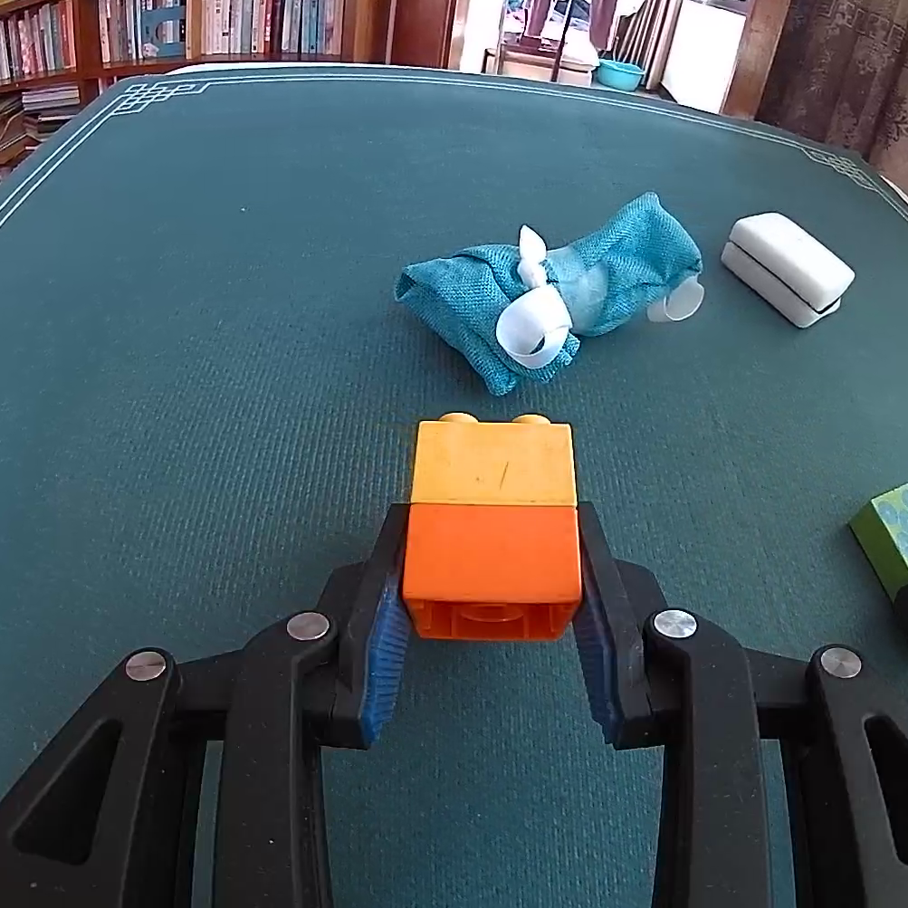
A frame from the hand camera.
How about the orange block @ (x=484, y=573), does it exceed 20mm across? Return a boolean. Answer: true
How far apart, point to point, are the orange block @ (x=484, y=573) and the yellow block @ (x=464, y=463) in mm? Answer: 23mm
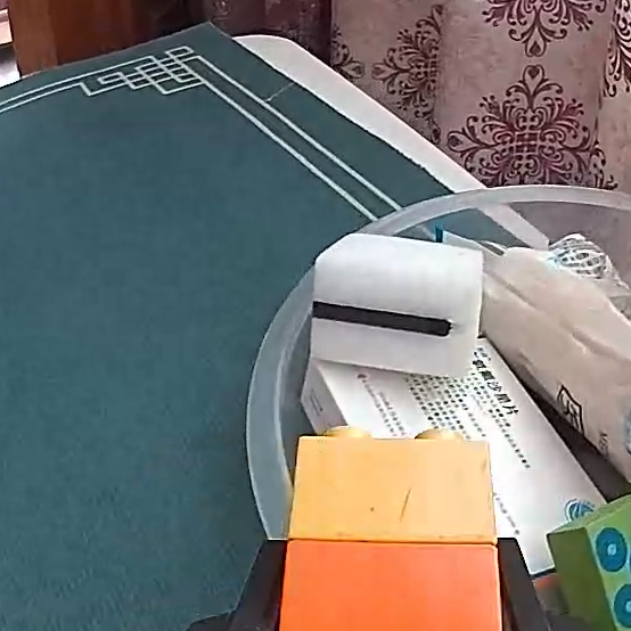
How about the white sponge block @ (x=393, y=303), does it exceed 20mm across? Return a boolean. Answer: true
